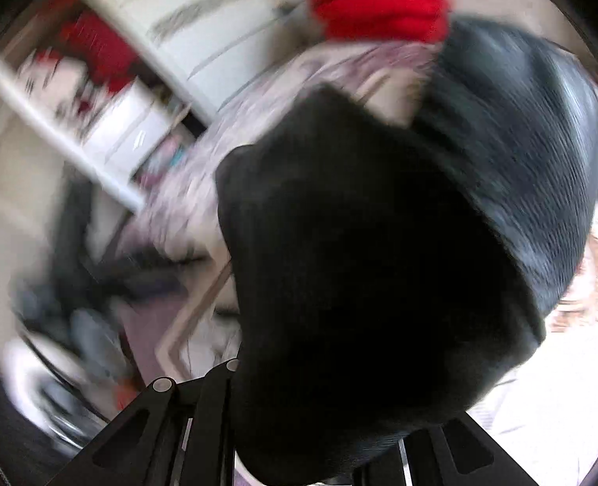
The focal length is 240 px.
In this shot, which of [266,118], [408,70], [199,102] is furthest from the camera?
[199,102]

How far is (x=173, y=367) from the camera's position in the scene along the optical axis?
0.19 metres

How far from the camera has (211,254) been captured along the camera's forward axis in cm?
24.3

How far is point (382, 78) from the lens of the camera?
29.6 cm

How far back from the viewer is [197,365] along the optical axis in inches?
6.85

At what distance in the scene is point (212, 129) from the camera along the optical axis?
20.47 inches

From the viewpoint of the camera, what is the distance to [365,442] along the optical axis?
1.79 inches

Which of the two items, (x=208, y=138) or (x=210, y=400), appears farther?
(x=208, y=138)

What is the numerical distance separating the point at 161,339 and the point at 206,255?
0.11 m

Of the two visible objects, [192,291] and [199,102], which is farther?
[199,102]

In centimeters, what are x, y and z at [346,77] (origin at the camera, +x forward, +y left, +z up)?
(34.9, -8.5, 29.3)

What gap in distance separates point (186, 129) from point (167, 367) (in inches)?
56.57

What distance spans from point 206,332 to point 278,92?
48.1 cm

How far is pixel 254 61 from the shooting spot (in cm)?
115.6

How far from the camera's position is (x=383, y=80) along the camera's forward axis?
0.950 feet

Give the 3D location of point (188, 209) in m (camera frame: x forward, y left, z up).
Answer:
(0.335, 0.165, 0.051)

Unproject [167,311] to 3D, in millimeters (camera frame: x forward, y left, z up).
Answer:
(235, 148, -75)

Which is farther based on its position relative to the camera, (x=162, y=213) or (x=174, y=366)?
(x=162, y=213)

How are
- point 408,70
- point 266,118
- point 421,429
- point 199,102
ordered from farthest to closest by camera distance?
point 199,102, point 266,118, point 408,70, point 421,429

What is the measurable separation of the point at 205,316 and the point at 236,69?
1.44 meters

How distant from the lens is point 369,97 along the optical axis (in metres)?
0.27
